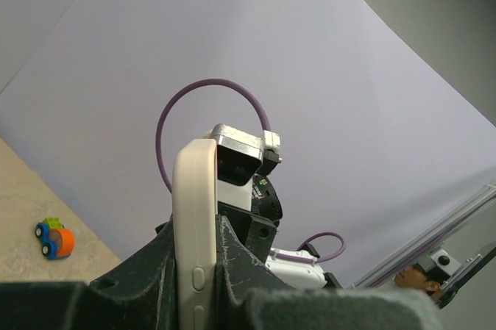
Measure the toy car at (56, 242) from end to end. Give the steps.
Physical size ≈ 10.3 cm
Edges: (47, 217), (63, 258)
Size in pixels = √((63 − 47)² + (258 − 217)²) = 44 px
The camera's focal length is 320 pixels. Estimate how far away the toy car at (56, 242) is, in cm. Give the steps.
Distance from the camera = focal length × physical size / size in pixels = 320 × 10.3 / 44 = 74.9 cm
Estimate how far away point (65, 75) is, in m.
0.833
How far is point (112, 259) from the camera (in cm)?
84.5
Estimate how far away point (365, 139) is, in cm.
77.6
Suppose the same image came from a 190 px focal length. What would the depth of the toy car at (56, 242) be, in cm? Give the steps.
Distance from the camera = focal length × physical size / size in pixels = 190 × 10.3 / 44 = 44.5 cm
